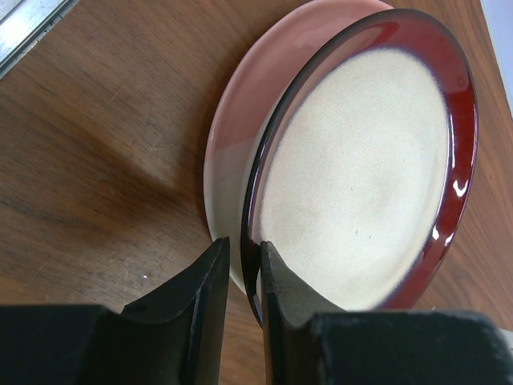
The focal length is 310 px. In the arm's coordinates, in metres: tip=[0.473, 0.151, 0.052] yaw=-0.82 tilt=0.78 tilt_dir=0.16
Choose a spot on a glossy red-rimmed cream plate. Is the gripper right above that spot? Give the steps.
Glossy red-rimmed cream plate: pixel (361, 176)
Going straight down, the gripper lands at: (244, 246)
Offset right in the image ≈ 0.100 m
Offset up in the image ≈ 0.022 m
Image right, in the arm's axes = (cos(yaw), sin(yaw)) = (cos(-0.82), sin(-0.82)) = (0.682, -0.731)
Image up, in the arm's axes = (-sin(yaw), cos(yaw)) = (0.731, 0.682)
Move = offset right · image right + offset up · image up = 0.100 · (0.682, -0.731) + 0.022 · (0.731, 0.682) = (0.084, -0.058) m
Target = tip + move = (0.473, 0.151) + (0.084, -0.058) = (0.557, 0.093) m
Length of the move = √(0.084² + (-0.058)²) = 0.102 m
Lined up (within 0.02 m)? 0.102 ≥ 0.02, so no
